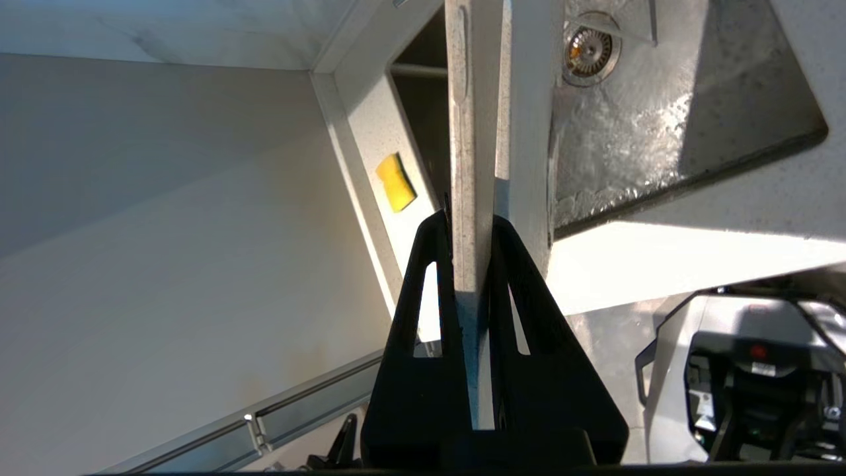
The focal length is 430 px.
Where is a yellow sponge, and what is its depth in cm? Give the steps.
Position in the image: (388, 170)
Edge pixels: (384, 159), (406, 206)
Apparent span = √((406 − 384)² + (206 − 159)²) = 52 px
Actual span ≈ 10.1 cm
Distance from the camera = focal length × actual span / apparent span = 430 × 10.1 / 52 = 83.5 cm
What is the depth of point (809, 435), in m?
0.907
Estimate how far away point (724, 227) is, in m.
0.423
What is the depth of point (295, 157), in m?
0.807
